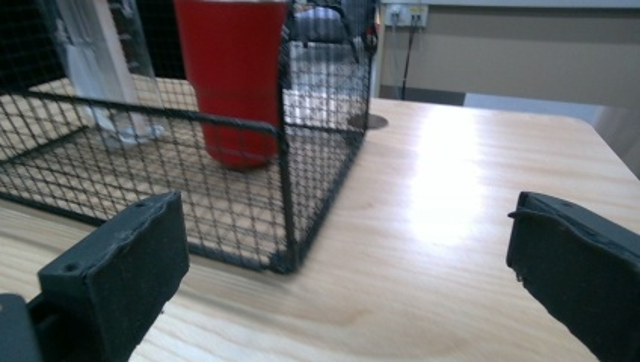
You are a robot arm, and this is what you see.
whats closer to the camera the bottle at (97, 68) or the red cup at (230, 77) Answer: The red cup
Please tell me the depth of the small grey disc at (378, 122) as seen from the camera. Measure in centimetres. Answer: Roughly 39.9 cm
camera to point (553, 67) distance pls
Measure in centimetres. Answer: Roughly 134.1 cm
What's the distance from my viewpoint to point (70, 225) (centimetres)? Answer: Roughly 24.6 cm
